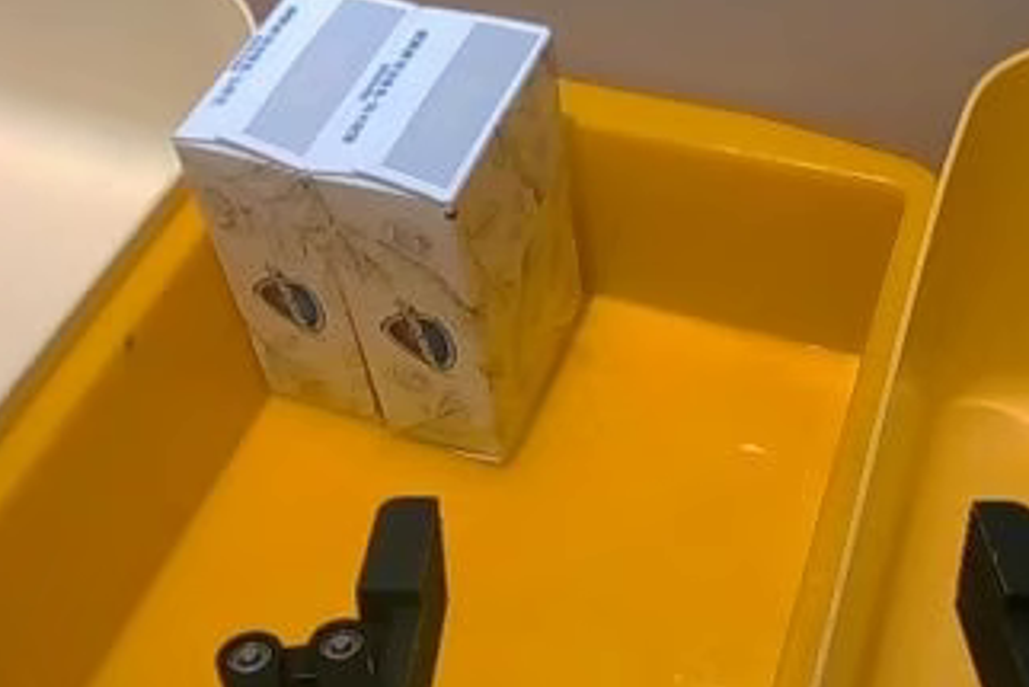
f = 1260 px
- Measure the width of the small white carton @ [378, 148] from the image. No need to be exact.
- I'd estimate 10 centimeters.
